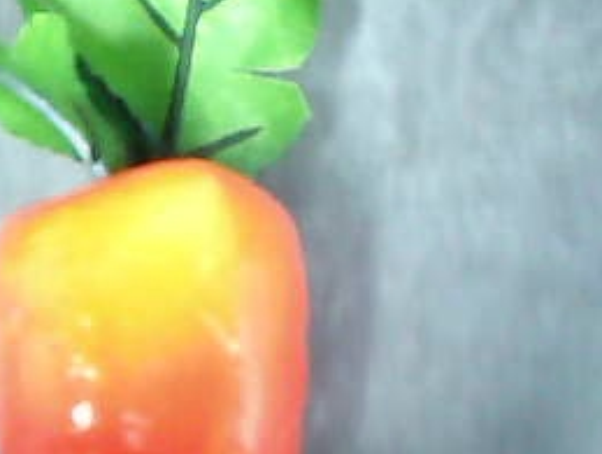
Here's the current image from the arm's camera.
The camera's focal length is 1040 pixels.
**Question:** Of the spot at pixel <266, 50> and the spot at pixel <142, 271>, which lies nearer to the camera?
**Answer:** The spot at pixel <142, 271>.

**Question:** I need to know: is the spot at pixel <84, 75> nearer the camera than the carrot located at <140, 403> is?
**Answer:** Nope.

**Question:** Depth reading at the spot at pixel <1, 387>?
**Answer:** 11.4 centimeters.

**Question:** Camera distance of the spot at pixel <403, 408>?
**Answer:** 14.7 centimeters.

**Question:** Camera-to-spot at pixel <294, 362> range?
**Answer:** 11.9 centimeters.

